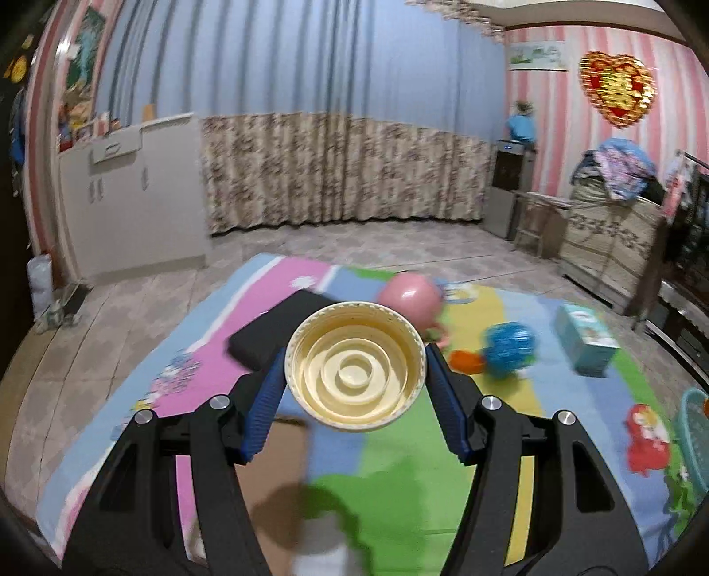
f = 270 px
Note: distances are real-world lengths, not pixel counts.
**For the log: distance between pixel [191, 366] and pixel [329, 514]?**
Roughly 20.1 centimeters in a straight line.

**Taking depth into account, what's the distance between pixel [190, 177] and pixel [285, 330]?**
Roughly 139.5 centimeters.

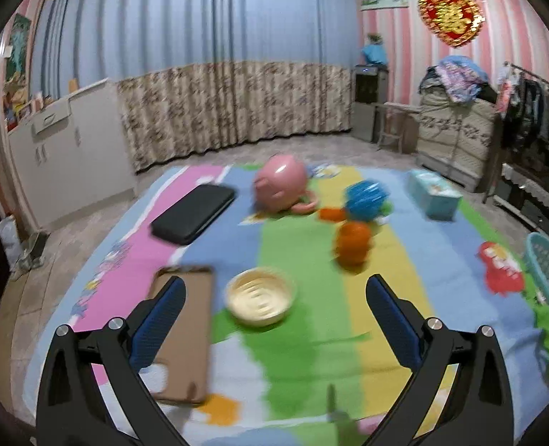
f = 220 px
**For the log: distance between pixel [140, 133] and pixel [299, 155]?**
Roughly 155.9 centimeters in a straight line.

**Taking depth into account, what's the distance between pixel [292, 144] and pixel [368, 176]?**
Roughly 205.1 centimeters.

